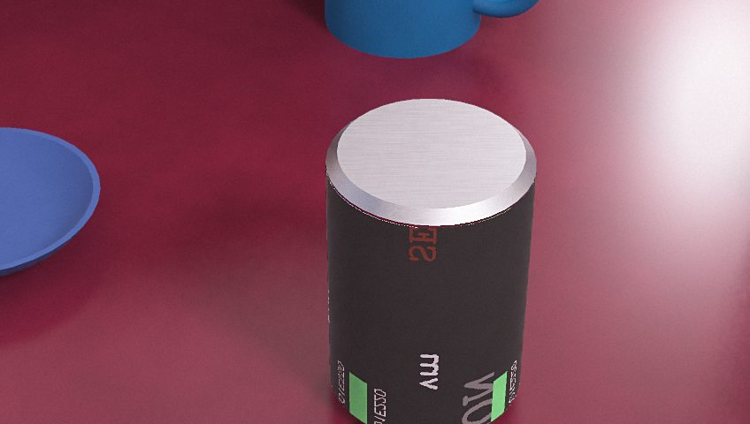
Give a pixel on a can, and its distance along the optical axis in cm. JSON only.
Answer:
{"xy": [428, 262], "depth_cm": 54.0}

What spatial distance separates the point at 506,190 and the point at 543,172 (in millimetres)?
196

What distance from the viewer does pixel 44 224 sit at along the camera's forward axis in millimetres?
695

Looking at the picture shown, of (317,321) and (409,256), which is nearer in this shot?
(409,256)

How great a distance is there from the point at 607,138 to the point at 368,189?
24.4 cm

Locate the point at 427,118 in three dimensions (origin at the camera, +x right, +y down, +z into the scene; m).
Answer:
(0.019, -0.034, 0.572)

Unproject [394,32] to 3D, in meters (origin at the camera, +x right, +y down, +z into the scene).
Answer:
(0.010, -0.090, 0.801)

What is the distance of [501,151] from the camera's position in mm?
557

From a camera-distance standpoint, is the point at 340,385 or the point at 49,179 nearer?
the point at 340,385

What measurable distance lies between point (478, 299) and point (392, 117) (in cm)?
7.3

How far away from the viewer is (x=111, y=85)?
2.590 ft

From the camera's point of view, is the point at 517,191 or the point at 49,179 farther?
the point at 49,179

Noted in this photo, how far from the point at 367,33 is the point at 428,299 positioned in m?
0.284

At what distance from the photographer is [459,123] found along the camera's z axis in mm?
570

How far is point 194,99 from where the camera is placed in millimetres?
780

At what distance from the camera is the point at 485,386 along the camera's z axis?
584mm

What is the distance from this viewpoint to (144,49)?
816mm

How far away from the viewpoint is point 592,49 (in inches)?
32.14
